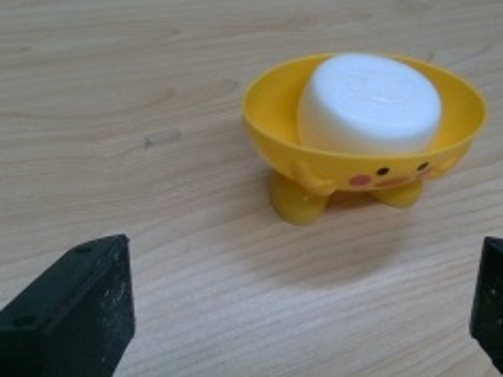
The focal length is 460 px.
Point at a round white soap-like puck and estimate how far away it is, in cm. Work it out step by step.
Position in the image: (369, 103)
Edges: (301, 101), (440, 107)
Apparent span = √((440 - 301)² + (107 - 101)²) = 139 px
True span ≈ 6.3 cm
Depth = focal length · true span / apparent span = 460 · 6.3 / 139 = 20.8 cm
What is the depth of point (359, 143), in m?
0.201
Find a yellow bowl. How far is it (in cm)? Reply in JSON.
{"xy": [316, 171], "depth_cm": 20.2}
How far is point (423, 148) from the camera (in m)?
0.208
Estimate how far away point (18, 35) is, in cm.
29.5
